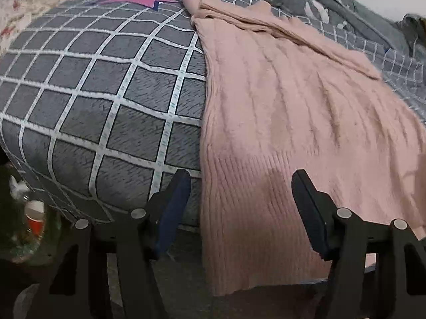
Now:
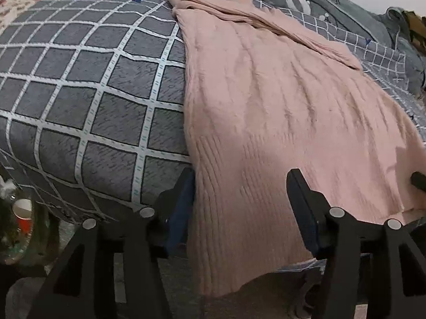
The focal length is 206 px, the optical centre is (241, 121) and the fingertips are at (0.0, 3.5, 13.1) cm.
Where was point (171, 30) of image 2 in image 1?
[189, 40]
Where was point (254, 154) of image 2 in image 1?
[278, 171]
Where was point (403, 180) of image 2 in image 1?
[421, 195]
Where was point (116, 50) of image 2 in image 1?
[133, 60]
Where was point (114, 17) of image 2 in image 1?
[130, 25]
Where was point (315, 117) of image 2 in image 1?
[339, 132]
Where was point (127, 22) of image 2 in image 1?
[144, 31]
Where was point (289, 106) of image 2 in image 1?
[314, 121]
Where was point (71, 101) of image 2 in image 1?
[86, 112]
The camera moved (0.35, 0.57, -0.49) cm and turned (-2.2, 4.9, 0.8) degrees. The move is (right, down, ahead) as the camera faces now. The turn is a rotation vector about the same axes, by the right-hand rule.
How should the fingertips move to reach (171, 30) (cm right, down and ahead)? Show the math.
Same point in image 1: (189, 40)
Lens distortion: too large to triangulate
Depth ~ 19.1 cm
Right of the camera ~ -7.4 cm
Down from the camera ~ -9.5 cm
From the fingertips = (right, down, depth) - fingertips = (-7.4, -9.5, 19.1) - (0.0, 3.5, 13.1) = (-7.4, -13.0, 6.0) cm
Would closing now pinch that exact spot? no
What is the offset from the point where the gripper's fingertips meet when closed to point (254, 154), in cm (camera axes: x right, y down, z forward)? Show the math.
Same point in image 1: (278, 171)
Lens distortion: small
Corrected for the turn = (278, 171) rotated by (2.2, -4.9, -0.8) degrees = (260, 162)
Shift in y = 162 - 154 = 8 px, too small to triangulate
Depth ~ 13.7 cm
Right of the camera = (x - centre x) * depth / focal length = (254 - 241) * 13.7 / 206 = 0.9 cm
Down from the camera = (y - centre y) * depth / focal length = (154 - 121) * 13.7 / 206 = 2.2 cm
From the fingertips = (right, down, depth) - fingertips = (0.9, 2.2, 13.7) - (0.0, 3.5, 13.1) = (0.9, -1.3, 0.6) cm
Would closing now pinch that exact spot? maybe
